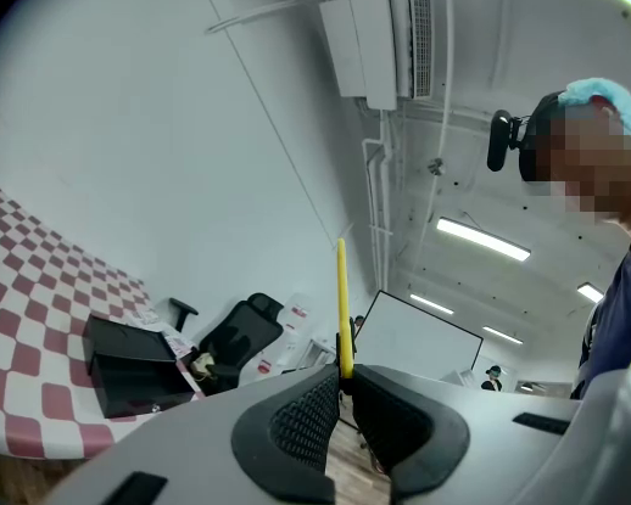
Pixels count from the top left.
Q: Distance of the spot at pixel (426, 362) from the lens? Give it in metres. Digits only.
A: 1.28
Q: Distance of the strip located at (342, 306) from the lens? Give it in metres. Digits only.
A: 0.11
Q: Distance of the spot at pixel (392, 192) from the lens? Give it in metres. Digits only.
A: 2.19
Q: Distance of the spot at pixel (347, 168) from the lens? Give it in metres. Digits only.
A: 2.23
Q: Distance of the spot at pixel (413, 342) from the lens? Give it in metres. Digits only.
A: 1.40
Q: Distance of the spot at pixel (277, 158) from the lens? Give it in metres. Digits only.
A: 1.44
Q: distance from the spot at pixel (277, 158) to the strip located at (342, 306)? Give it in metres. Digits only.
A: 1.59
